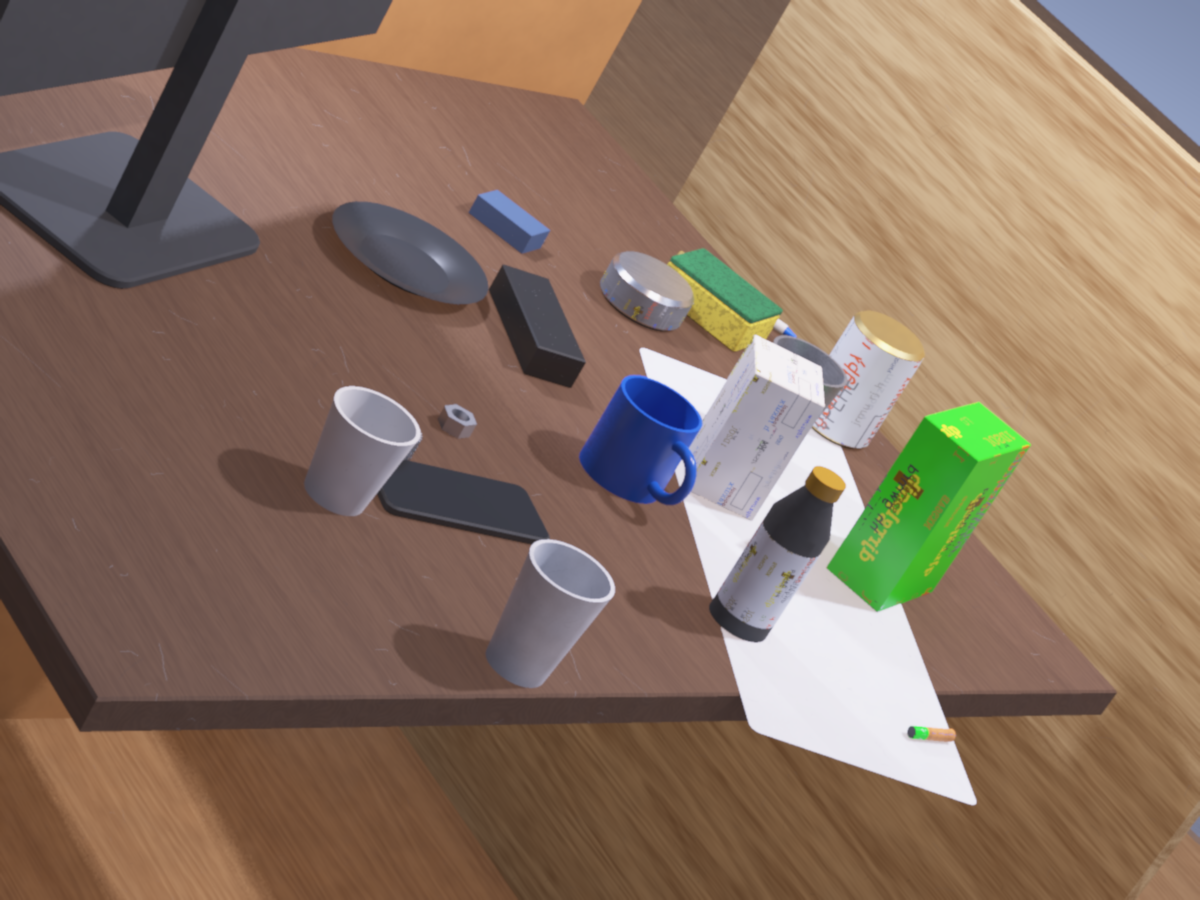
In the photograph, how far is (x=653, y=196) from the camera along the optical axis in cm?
297.9

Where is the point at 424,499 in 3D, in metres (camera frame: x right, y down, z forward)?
(-0.133, 0.037, 2.224)

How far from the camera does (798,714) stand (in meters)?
2.251

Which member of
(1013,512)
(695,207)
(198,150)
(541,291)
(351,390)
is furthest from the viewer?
(695,207)

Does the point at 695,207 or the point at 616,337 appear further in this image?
the point at 695,207

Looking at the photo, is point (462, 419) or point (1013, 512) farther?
point (1013, 512)

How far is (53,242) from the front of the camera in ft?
7.476

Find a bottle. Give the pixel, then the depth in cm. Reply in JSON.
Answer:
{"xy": [778, 558], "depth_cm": 227.0}

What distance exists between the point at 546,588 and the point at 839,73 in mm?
1249

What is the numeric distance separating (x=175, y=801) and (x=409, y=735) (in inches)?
15.92

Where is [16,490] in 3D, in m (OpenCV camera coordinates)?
(-0.393, 0.027, 1.981)

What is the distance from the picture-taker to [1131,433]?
9.351 feet

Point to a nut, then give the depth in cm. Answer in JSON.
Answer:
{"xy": [457, 421], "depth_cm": 234.2}

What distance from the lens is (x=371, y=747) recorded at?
3.561 meters

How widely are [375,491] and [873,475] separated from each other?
665mm

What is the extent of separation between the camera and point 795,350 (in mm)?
2586

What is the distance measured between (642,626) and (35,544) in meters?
0.512

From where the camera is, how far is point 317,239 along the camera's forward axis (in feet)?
8.271

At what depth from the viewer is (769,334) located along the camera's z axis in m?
2.833
